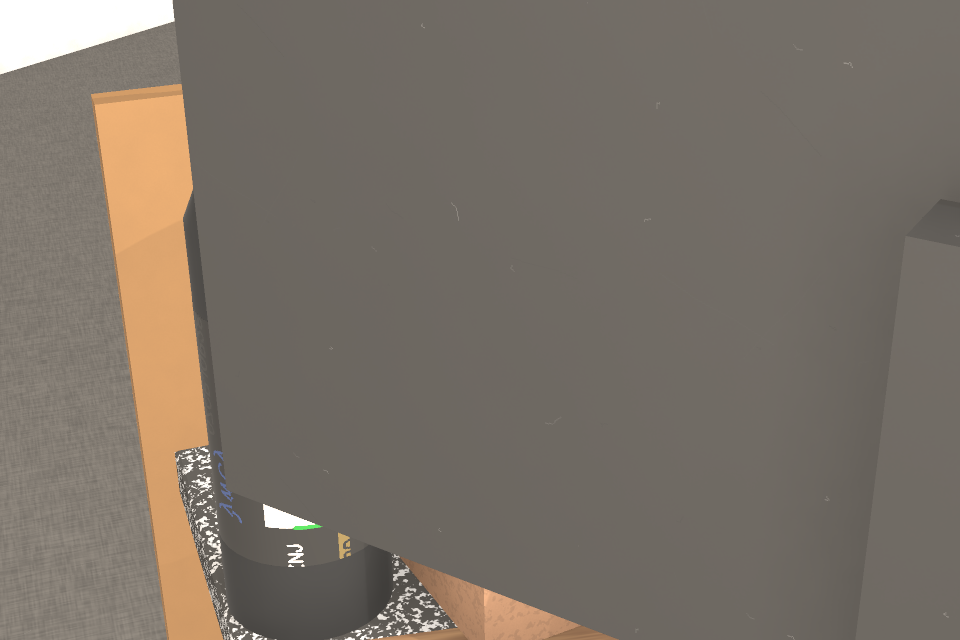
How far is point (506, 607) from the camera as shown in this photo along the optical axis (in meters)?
0.617

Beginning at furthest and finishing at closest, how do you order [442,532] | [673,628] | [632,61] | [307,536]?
[307,536]
[442,532]
[673,628]
[632,61]

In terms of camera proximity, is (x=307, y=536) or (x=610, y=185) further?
(x=307, y=536)

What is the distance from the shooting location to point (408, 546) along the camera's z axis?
49.1 cm

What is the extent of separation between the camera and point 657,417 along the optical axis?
0.413 metres

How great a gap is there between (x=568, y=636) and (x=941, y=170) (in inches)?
13.81

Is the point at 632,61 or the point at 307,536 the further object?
the point at 307,536

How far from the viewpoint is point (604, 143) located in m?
0.387

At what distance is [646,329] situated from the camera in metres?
0.403

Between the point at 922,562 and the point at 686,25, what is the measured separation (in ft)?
0.466

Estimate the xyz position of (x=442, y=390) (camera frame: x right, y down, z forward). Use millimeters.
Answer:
(-12, 22, 454)

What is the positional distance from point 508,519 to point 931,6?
209mm

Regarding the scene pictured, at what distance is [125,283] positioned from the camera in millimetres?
844

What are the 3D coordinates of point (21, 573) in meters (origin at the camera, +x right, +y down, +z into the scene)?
(-0.602, 0.333, 1.930)

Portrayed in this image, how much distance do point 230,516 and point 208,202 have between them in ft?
0.620

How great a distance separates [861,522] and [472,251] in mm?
132

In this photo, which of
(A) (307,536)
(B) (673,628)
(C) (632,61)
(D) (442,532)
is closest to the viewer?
(C) (632,61)

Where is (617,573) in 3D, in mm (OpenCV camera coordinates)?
(42, 77, 444)

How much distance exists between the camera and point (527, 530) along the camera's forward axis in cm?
45.8

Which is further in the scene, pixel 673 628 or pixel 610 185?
pixel 673 628

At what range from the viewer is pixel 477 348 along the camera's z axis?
440 millimetres

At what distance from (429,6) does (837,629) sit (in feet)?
0.673

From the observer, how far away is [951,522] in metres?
0.344
